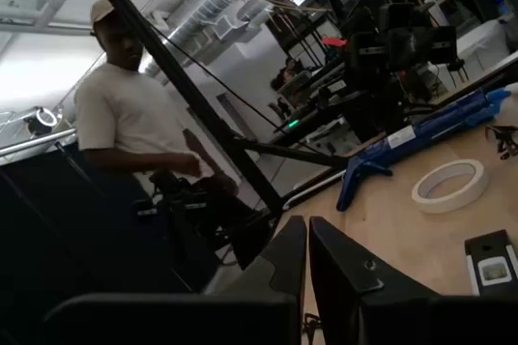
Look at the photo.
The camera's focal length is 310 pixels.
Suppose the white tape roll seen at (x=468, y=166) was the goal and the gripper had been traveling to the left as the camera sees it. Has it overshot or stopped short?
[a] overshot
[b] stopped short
[a] overshot
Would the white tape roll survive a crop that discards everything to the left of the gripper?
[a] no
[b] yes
[b] yes
